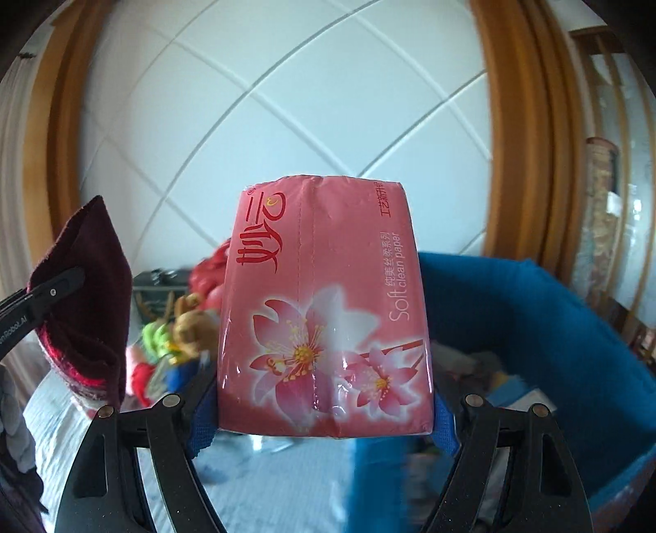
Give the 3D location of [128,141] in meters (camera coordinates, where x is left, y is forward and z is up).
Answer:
(0.662, 0.570, 0.470)

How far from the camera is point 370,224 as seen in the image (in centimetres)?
10.4

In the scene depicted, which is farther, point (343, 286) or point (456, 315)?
point (456, 315)

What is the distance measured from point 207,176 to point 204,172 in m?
0.02

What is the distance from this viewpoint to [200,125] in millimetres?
585

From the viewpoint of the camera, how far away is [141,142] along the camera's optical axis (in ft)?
1.90

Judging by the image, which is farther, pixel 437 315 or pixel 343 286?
pixel 437 315

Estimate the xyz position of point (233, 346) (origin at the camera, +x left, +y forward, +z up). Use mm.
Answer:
(33, 87, -25)

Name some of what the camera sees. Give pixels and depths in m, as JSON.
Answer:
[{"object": "blue bin", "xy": [533, 328], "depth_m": 0.409}, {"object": "pink tissue pack", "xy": [323, 311], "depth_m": 0.091}]

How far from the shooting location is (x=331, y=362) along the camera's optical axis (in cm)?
8.5

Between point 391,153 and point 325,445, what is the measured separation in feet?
2.43

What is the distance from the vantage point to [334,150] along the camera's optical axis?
2.093 ft

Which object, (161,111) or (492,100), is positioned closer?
(492,100)

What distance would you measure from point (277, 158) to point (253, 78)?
10.75 inches

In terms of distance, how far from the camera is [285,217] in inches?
4.18

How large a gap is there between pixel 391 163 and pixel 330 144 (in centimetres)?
18.3

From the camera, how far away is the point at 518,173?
544 millimetres

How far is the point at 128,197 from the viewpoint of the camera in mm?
647
